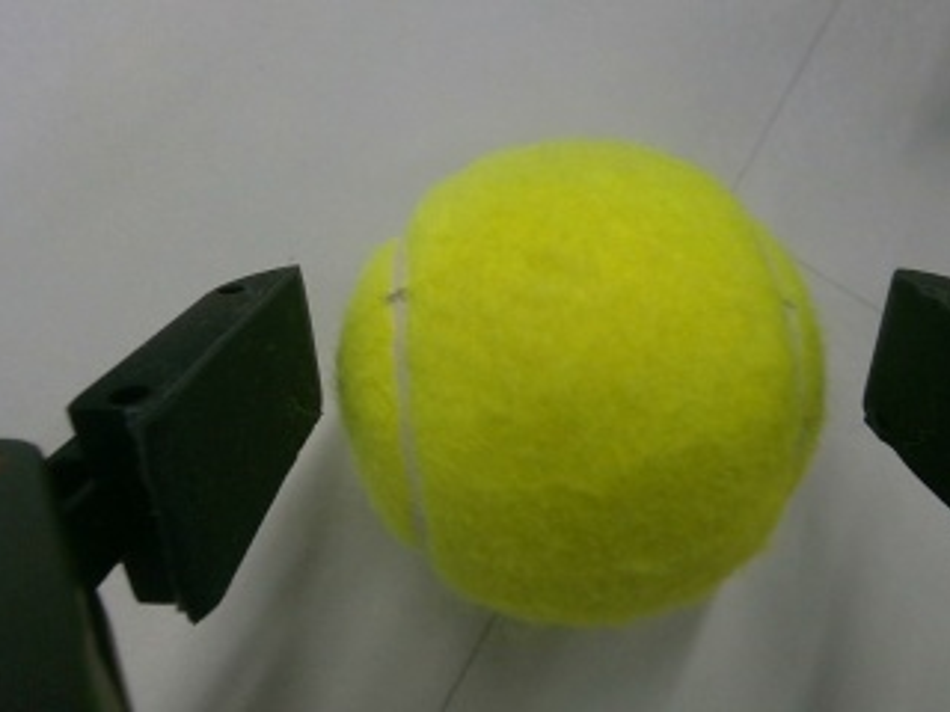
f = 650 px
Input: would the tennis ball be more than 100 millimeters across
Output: no
